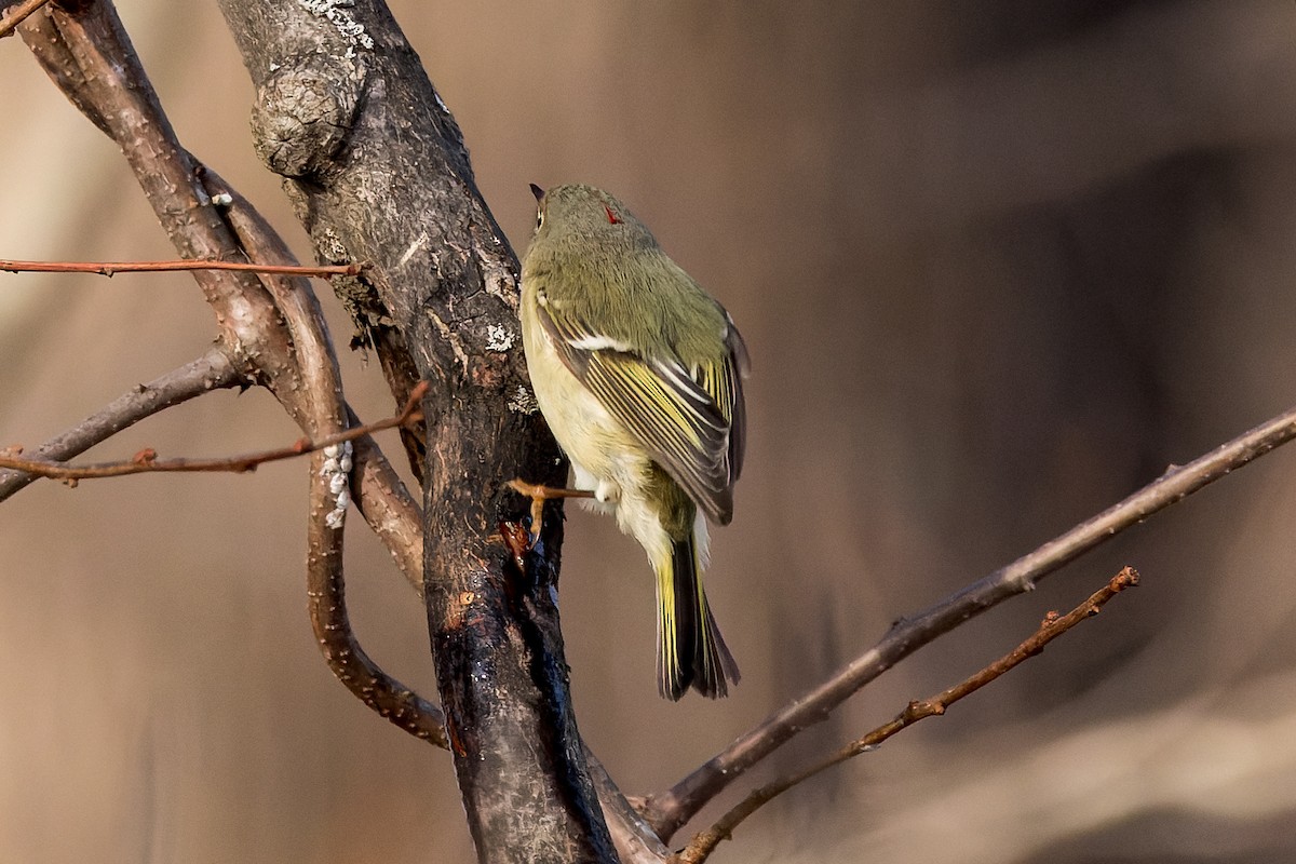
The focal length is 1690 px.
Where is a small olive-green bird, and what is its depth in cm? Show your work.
Position in the image: (637, 403)
Endpoints: (579, 186), (719, 694)
Apparent span = sqrt((719 - 579)^2 + (694 - 186)^2) = 527 px
Actual span ≈ 9.5 cm
Depth = focal length * actual span / apparent span = 1690 * 9.5 / 527 = 30.5 cm
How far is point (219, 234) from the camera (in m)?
0.285
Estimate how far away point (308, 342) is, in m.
0.284
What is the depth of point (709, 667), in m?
0.295
